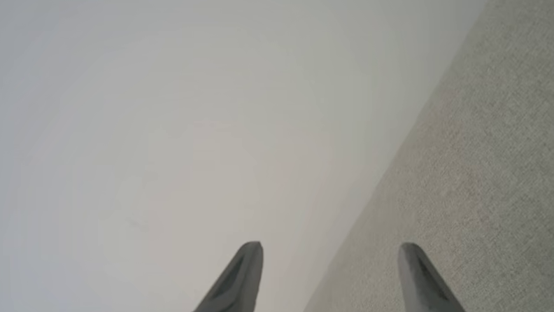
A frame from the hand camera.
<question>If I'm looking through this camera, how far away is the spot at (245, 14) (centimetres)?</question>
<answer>Its depth is about 49.8 centimetres.</answer>
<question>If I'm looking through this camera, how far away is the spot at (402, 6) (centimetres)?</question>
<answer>Its depth is about 47.1 centimetres.</answer>
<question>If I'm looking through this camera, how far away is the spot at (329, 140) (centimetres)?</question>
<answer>Its depth is about 58.5 centimetres.</answer>
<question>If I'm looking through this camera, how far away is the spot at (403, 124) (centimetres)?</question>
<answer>Its depth is about 55.7 centimetres.</answer>
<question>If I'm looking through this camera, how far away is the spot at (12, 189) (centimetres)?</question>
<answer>Its depth is about 69.2 centimetres.</answer>
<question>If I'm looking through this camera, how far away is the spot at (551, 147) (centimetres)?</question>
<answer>Its depth is about 15.4 centimetres.</answer>
